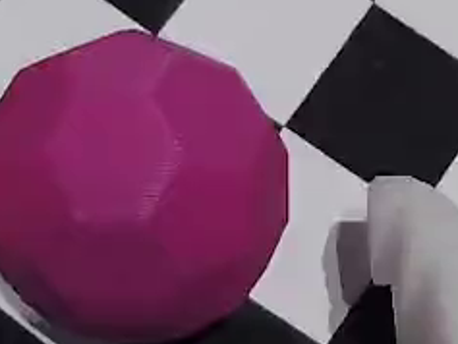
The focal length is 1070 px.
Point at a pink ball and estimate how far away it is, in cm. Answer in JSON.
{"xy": [134, 196], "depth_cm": 9.8}
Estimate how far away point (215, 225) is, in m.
0.101
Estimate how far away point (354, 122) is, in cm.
13.3
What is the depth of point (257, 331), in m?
0.125
